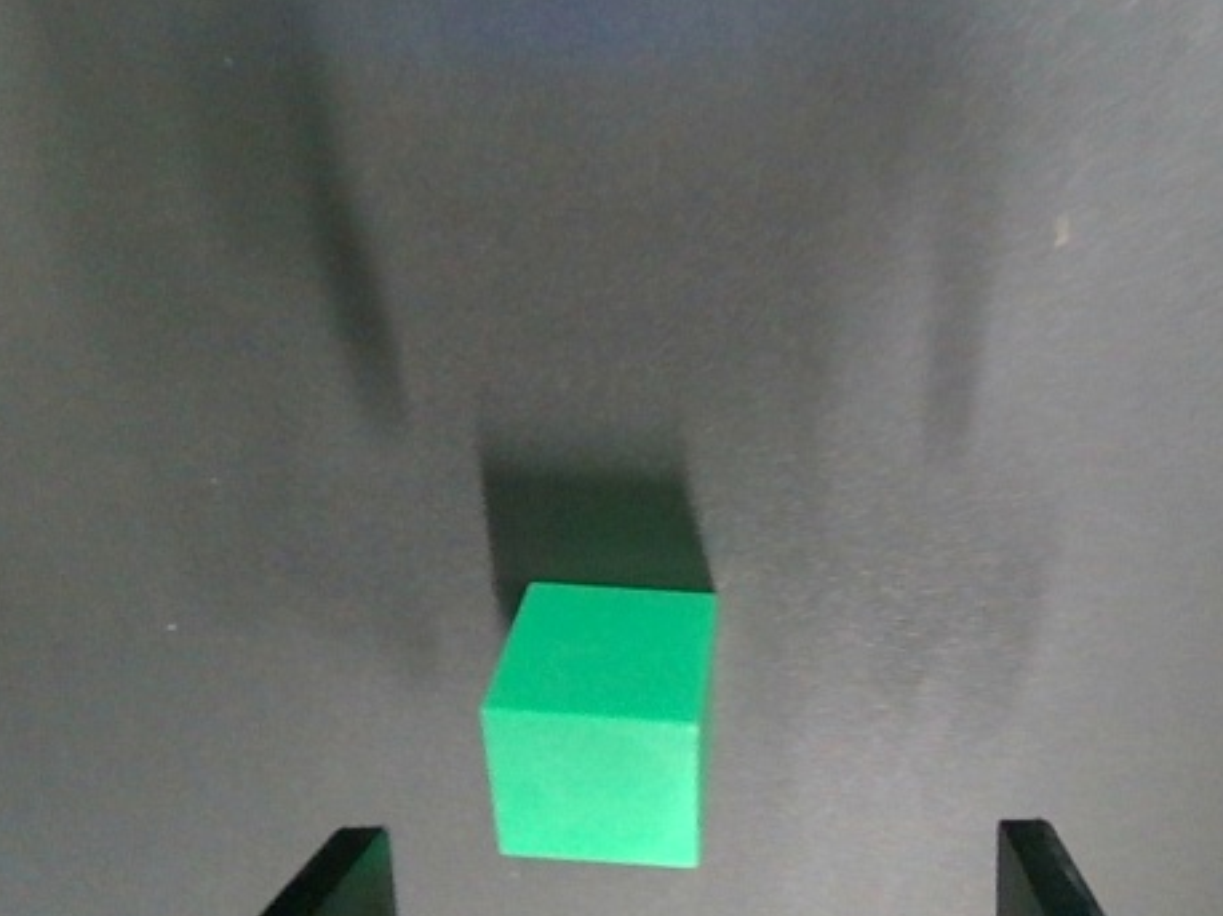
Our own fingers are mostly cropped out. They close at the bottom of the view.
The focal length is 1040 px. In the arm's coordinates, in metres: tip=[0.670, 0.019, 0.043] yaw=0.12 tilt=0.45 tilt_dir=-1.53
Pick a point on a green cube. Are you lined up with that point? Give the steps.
Green cube: pixel (599, 725)
Where the gripper would land: (706, 819)
Offset right in the image: about -0.017 m
Offset up in the image: about 0.021 m
Image right, in the arm's axes = (cos(yaw), sin(yaw)) = (cos(0.12), sin(0.12)) = (0.993, 0.120)
Image up, in the arm's axes = (-sin(yaw), cos(yaw)) = (-0.120, 0.993)
Move = offset right * image right + offset up * image up = -0.017 * (0.993, 0.120) + 0.021 * (-0.120, 0.993) = (-0.019, 0.019) m
New position = tip + move = (0.670, 0.019) + (-0.019, 0.019) = (0.651, 0.038) m
Distance to move = sqrt((-0.019)^2 + 0.019^2) = 0.027 m
Lined up (within 0.02 m)? 0.027 >= 0.02, so no
